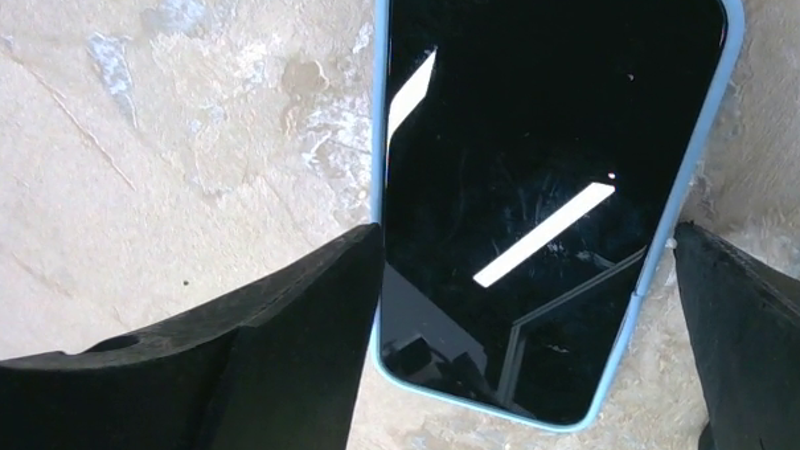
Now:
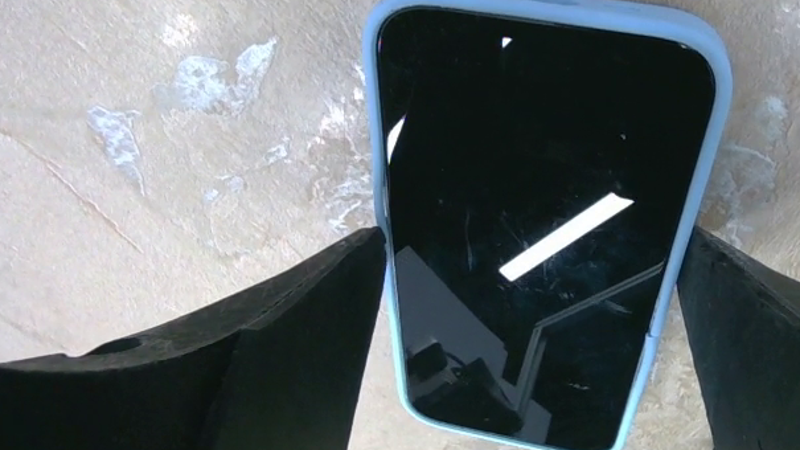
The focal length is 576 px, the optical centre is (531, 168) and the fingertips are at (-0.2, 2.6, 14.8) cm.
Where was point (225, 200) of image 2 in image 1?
[207, 132]
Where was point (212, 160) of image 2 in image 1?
[195, 88]
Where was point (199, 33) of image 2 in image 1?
out of view
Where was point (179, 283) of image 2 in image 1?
[168, 224]
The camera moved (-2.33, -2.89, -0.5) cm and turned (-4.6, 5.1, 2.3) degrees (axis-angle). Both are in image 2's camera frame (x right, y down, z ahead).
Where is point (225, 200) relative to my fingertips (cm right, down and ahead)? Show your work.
Match in image 1: (207, 132)
Lens distortion: small
With the camera's turn undone = (207, 132) rotated by (4.6, -5.1, -2.3) degrees = (131, 97)
Shift in y = 97 − 200 = -103 px
Pixels from centre = 97 − 168 = -71 px
Depth = (focal length × move down − pixels from centre × move ahead) / shift = (576 × (-2.89) − (-71) × (-0.5)) / (-103) = (-1664.64 − 35.5) / (-103) = -1700.14 / (-103) = 16.5 cm
Right of the camera = (x − centre x) × depth / focal length = (225 − 531) × 16.5 / 576 = -8.8 cm
Down from the camera = (y − centre y) × depth / focal length = (200 − 168) × 16.5 / 576 = 0.9 cm
From the fingertips = (right, down, depth) − fingertips = (-8.8, 0.9, 16.5) − (-0.2, 2.6, 14.8) = (-8.6, -1.7, 1.7) cm
Between the fingers? no
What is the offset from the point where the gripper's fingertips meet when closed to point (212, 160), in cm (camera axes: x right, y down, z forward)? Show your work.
Match in image 1: (195, 88)
Lens distortion: small
With the camera's turn undone = (195, 88) rotated by (4.6, -5.1, -2.3) degrees = (113, 50)
Shift in y = 50 − 160 = -110 px
Pixels from centre = 50 − 168 = -118 px
Depth = (focal length × move down − pixels from centre × move ahead) / shift = (576 × (-2.89) − (-118) × (-0.5)) / (-110) = (-1664.64 − 59) / (-110) = -1723.64 / (-110) = 15.7 cm
Right of the camera = (x − centre x) × depth / focal length = (212 − 531) × 15.7 / 576 = -8.7 cm
Down from the camera = (y − centre y) × depth / focal length = (160 − 168) × 15.7 / 576 = -0.2 cm
From the fingertips = (right, down, depth) − fingertips = (-8.7, -0.2, 15.7) − (-0.2, 2.6, 14.8) = (-8.5, -2.8, 0.9) cm
Between the fingers? no
